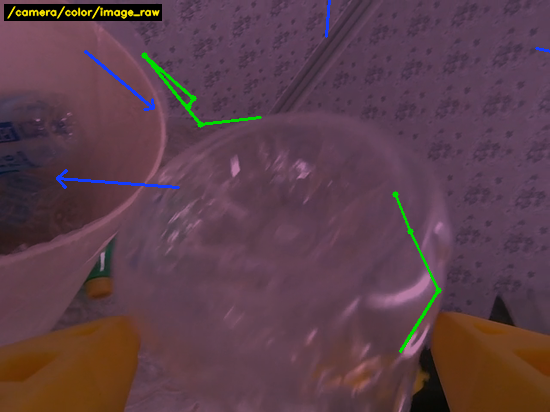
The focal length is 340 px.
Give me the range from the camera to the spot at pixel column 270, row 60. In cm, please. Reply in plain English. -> Somewhere near 77.8 cm.
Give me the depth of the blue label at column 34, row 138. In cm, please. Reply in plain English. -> 27.6 cm from the camera.
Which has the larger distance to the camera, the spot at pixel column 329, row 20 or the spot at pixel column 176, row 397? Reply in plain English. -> It's the spot at pixel column 329, row 20.
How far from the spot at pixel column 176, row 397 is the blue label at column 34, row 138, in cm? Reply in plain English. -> I get 33.4 cm.
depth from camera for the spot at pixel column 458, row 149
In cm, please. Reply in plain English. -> It's about 67.1 cm away.
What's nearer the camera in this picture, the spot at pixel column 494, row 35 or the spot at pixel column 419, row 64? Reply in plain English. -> The spot at pixel column 494, row 35, it seems.
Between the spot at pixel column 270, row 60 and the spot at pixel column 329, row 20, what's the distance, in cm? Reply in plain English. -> It's about 16.1 cm.
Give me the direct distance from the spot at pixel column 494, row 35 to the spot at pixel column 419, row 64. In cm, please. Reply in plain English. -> They're about 14.1 cm apart.
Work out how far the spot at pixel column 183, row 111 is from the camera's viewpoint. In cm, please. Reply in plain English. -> It's 76.7 cm away.
